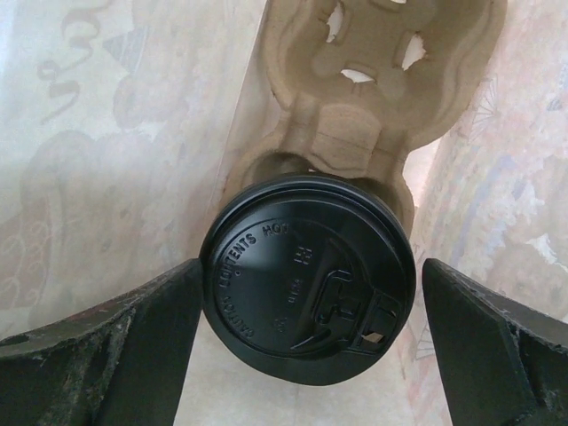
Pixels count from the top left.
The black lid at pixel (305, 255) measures 8.0 cm across.
